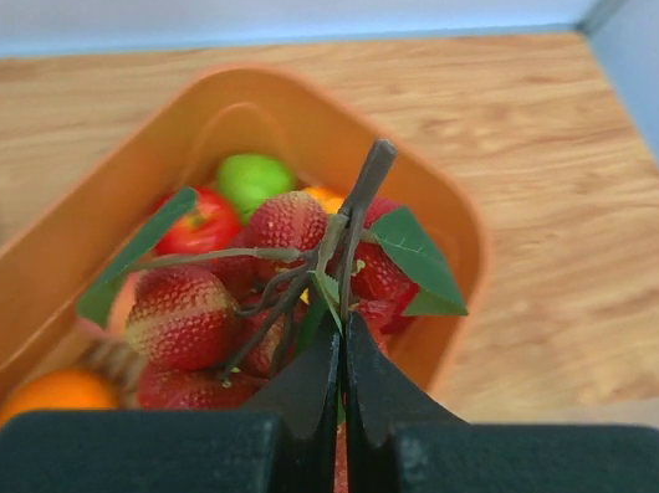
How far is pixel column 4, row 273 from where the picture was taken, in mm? 294 mm.
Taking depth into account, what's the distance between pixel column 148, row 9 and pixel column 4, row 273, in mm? 372 mm.
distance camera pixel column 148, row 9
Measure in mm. 542 mm.
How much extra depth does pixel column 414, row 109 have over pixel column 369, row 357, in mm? 539 mm.
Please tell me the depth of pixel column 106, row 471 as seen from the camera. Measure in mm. 31 mm.
